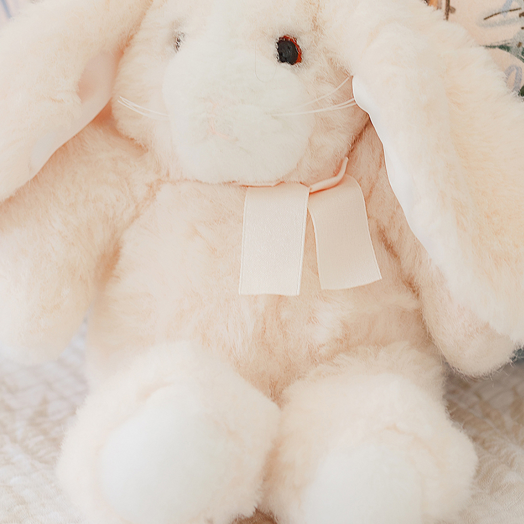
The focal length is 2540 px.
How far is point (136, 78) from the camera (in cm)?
103.3
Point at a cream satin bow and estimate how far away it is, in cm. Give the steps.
Pixel: (288, 236)
Edges: (243, 249), (366, 226)
Span in pixels = sqrt((366 - 243)**2 + (249 - 226)**2) = 125 px
Real span ~ 5.0 cm
Depth = focal length * real span / span in pixels = 2540 * 5.0 / 125 = 101.6 cm
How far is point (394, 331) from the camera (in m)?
1.026
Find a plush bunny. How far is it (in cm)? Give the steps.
Pixel: (222, 185)
Edges: (26, 11), (473, 453)
Span in pixels = sqrt((473 - 26)**2 + (453 - 11)**2) = 629 px
Real span ~ 25.0 cm
Depth = focal length * real span / span in pixels = 2540 * 25.0 / 629 = 101.0 cm
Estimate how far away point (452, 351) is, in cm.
102.4
